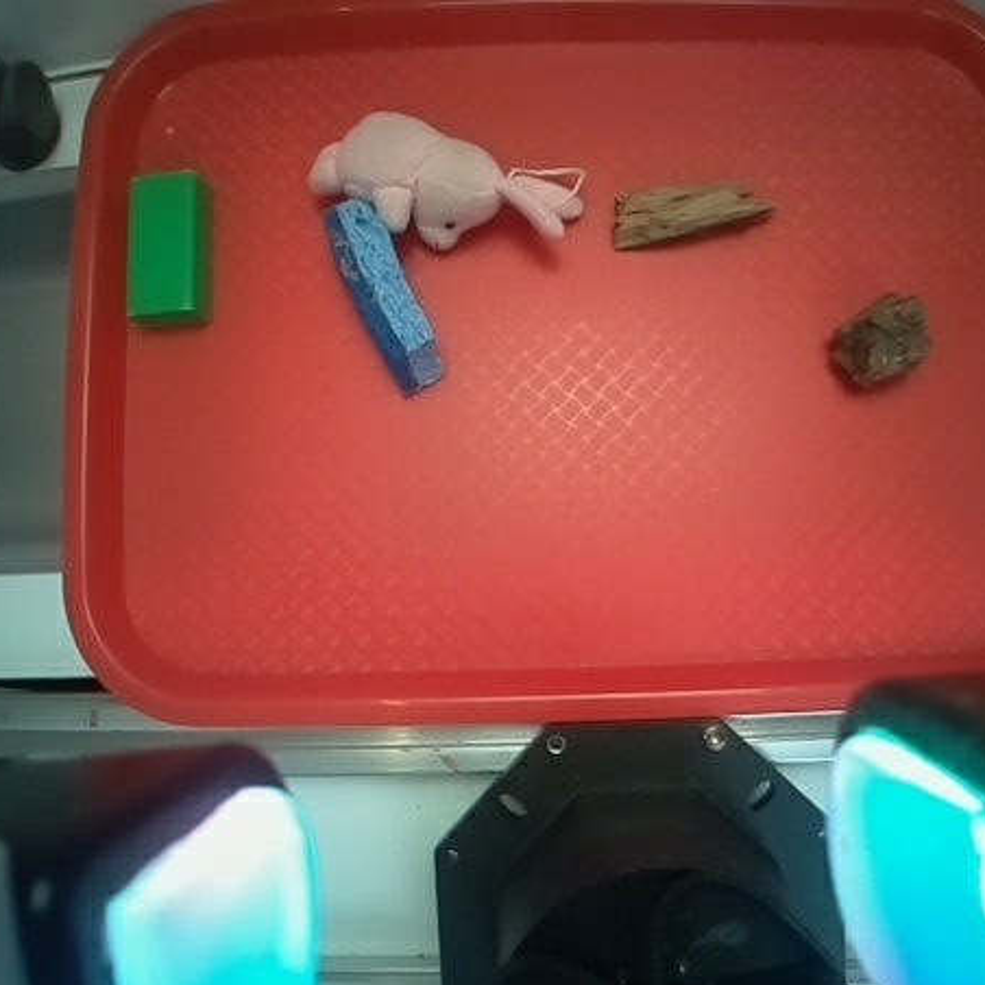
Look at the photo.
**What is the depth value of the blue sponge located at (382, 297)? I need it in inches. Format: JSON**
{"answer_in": 11.5}

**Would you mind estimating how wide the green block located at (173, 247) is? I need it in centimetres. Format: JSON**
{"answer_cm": 3.6}

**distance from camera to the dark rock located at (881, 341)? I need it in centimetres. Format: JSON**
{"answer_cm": 29.8}

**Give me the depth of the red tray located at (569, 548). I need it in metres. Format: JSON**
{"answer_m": 0.304}

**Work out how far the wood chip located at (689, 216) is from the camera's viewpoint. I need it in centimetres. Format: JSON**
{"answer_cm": 30.3}

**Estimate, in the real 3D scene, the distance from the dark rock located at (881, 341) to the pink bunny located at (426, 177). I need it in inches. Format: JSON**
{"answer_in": 7.9}

